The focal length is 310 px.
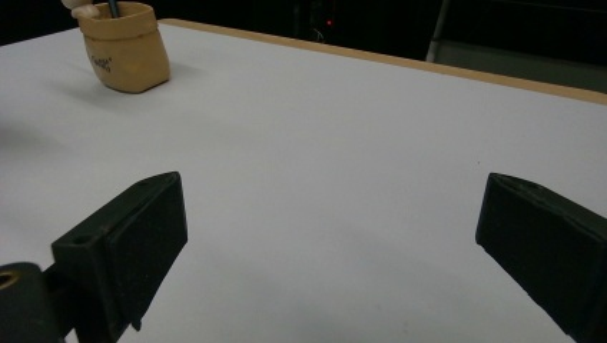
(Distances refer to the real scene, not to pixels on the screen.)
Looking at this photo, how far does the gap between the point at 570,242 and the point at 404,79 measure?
0.335 metres

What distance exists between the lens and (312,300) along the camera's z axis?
0.155 m

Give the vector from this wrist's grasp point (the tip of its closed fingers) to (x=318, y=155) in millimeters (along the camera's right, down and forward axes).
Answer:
(4, -20, 138)

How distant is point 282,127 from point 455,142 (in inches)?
5.94

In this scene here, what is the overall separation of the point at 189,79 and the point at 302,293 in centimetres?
30.4

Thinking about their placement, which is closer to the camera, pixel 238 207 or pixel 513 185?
pixel 513 185

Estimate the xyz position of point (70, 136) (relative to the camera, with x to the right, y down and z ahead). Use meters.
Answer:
(-0.205, -0.031, 0.273)

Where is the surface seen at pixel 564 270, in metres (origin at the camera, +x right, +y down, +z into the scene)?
(0.056, 0.021, 0.066)

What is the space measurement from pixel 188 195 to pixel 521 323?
0.667 feet

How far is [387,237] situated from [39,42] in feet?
1.965

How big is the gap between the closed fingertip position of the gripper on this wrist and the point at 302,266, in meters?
0.075

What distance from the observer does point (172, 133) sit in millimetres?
276

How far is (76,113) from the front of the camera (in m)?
0.305

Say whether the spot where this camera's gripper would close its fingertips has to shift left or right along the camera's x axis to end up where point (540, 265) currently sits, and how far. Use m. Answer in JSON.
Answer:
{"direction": "right", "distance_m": 0.046}

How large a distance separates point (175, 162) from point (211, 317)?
13.5 centimetres

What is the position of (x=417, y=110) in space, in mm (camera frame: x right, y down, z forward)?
(114, -60, 309)

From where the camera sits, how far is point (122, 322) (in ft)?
0.207

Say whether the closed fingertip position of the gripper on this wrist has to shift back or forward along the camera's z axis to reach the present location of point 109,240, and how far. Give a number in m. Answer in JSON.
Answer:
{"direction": "back", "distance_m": 0.053}

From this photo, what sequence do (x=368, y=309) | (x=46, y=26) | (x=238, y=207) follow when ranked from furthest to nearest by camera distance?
1. (x=46, y=26)
2. (x=238, y=207)
3. (x=368, y=309)

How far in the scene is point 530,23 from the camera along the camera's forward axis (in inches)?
51.42

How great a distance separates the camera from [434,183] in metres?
0.224

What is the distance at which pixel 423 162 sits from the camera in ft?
0.800

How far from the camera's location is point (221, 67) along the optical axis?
1.311 feet

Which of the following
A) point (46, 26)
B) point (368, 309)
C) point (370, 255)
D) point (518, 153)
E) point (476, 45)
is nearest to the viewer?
point (368, 309)

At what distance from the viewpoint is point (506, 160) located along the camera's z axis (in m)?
0.246

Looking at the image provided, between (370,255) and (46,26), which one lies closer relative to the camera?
(370,255)
